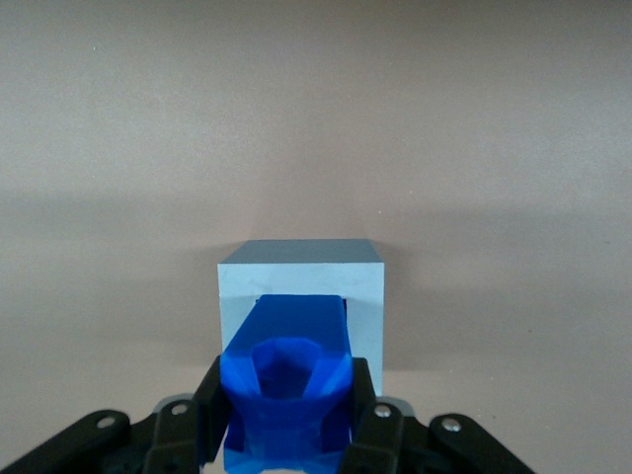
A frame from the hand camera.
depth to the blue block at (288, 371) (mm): 143
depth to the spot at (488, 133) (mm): 268
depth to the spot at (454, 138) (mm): 269
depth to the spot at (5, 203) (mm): 278
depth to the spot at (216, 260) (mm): 284
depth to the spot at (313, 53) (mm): 260
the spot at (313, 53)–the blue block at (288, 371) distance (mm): 213
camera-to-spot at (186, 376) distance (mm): 299
